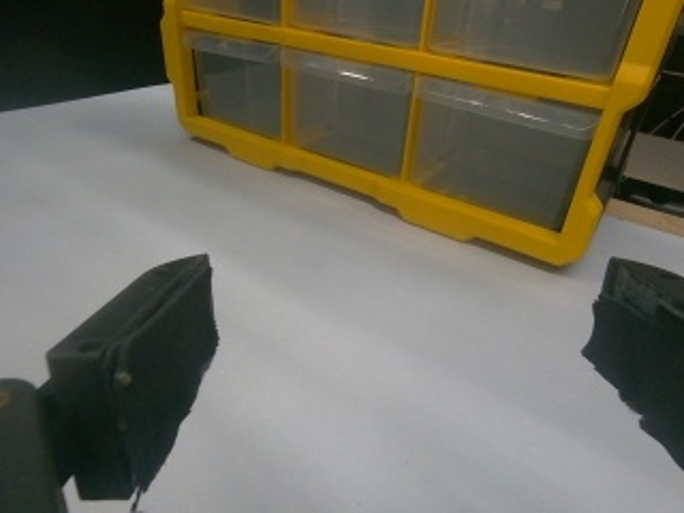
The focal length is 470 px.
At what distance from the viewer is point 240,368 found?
22.3 centimetres

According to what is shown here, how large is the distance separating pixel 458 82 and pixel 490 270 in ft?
0.406

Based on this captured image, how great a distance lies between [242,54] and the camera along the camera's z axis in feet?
1.274

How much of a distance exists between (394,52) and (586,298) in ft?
0.669

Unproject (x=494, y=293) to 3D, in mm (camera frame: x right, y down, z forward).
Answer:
(94, 23, 283)

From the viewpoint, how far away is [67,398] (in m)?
0.063

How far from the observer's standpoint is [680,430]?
0.228 ft

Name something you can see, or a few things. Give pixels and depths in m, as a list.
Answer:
- case (586, 161): 0.266 m

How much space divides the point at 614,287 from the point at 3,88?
637 mm

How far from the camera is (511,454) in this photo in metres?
0.190

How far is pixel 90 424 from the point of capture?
0.064 metres

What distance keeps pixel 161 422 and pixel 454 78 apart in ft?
0.918

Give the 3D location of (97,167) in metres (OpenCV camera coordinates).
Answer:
(-0.213, -0.077, 0.411)

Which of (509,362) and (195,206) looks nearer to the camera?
(509,362)

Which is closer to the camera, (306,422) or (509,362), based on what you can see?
(306,422)

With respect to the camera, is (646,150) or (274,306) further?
(646,150)

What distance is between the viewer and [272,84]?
0.395m

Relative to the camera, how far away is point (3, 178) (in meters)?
0.381
